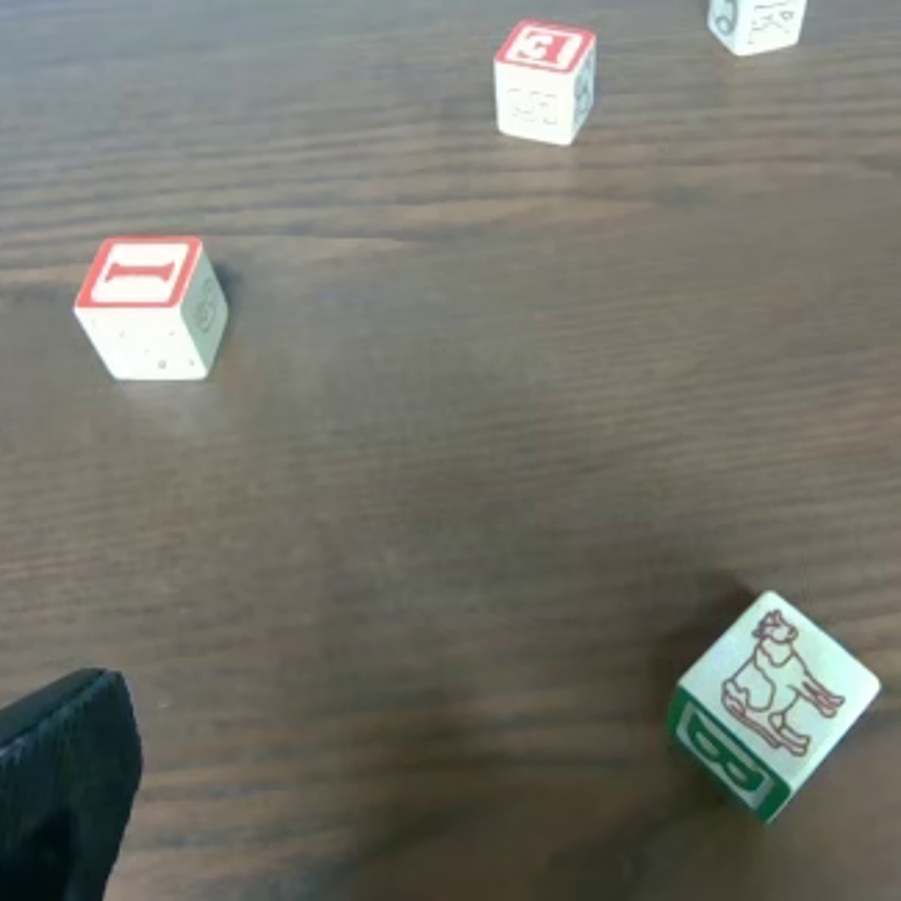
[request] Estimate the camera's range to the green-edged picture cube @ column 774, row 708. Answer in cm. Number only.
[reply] 17.8
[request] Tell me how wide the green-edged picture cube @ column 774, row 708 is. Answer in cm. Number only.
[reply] 3.8
